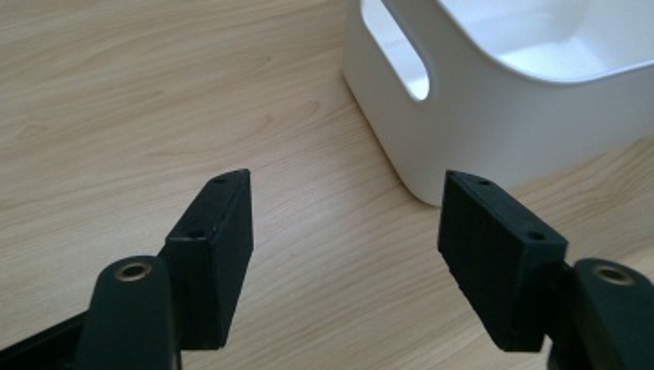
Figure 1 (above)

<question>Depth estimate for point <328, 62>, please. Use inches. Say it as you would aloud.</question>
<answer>Fourteen inches.</answer>
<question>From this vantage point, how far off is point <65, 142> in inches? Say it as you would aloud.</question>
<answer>Eleven inches.</answer>
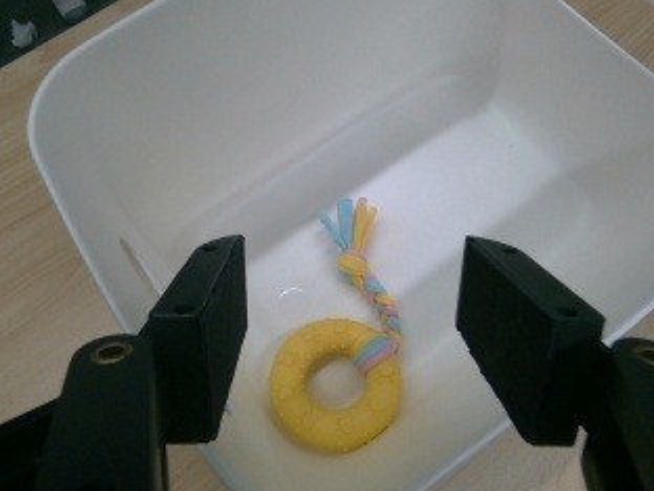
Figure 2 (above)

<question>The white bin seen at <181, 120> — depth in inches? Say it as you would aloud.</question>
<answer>Nine inches.</answer>
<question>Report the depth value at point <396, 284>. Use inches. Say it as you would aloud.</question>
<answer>Eleven inches.</answer>
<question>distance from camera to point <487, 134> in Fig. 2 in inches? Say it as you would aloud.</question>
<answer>Thirteen inches.</answer>
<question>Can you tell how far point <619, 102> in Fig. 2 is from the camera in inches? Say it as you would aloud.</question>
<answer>Ten inches.</answer>
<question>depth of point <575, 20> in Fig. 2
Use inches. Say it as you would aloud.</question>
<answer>Ten inches.</answer>
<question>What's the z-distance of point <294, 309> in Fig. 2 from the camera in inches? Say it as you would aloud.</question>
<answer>Eleven inches.</answer>
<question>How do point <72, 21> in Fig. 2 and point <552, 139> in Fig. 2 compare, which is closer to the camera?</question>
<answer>Point <552, 139> in Fig. 2.</answer>
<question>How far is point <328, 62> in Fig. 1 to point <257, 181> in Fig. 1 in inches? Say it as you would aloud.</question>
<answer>Five inches.</answer>
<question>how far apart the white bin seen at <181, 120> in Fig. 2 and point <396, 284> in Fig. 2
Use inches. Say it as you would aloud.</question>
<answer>Six inches.</answer>
